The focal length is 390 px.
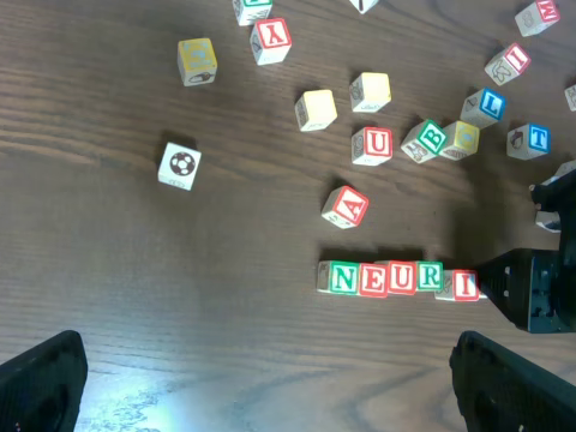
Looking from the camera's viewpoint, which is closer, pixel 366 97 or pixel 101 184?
pixel 101 184

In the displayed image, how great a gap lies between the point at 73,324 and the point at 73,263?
0.051m

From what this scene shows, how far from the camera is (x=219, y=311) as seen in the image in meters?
0.352

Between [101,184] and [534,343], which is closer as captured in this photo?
[101,184]

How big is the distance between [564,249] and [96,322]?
1.286 ft

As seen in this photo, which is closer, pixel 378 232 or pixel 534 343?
pixel 378 232

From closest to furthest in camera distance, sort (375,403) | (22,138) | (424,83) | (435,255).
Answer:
(22,138), (375,403), (435,255), (424,83)

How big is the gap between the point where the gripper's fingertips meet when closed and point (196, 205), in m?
0.280

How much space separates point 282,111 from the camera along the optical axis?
400 mm

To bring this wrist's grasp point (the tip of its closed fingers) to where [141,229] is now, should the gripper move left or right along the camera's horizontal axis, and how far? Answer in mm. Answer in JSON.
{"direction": "left", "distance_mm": 125}

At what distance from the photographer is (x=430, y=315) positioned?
1.371 feet

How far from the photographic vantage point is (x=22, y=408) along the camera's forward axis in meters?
0.073

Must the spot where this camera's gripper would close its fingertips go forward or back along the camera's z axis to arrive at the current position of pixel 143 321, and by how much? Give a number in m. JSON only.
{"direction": "forward", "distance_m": 0.236}

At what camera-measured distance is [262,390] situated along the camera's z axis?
0.354 metres

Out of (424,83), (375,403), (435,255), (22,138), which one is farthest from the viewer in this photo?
(424,83)

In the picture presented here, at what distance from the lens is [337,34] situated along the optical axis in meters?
0.434

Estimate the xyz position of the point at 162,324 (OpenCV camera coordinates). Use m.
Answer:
(-0.111, 0.096, 0.336)

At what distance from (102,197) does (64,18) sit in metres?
0.172

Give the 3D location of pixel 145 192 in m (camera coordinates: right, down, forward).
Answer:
(-0.130, -0.021, 0.347)

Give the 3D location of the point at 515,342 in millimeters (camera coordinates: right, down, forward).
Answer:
(253, 141, 445)

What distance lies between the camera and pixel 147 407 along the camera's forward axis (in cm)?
32.3

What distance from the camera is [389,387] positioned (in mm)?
392

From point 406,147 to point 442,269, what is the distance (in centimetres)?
13.4

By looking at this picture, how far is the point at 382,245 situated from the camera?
412 millimetres

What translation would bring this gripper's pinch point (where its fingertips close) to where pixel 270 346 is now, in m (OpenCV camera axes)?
(-0.010, 0.087, 0.267)

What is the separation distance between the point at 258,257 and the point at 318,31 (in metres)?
0.255

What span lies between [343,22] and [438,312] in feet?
1.097
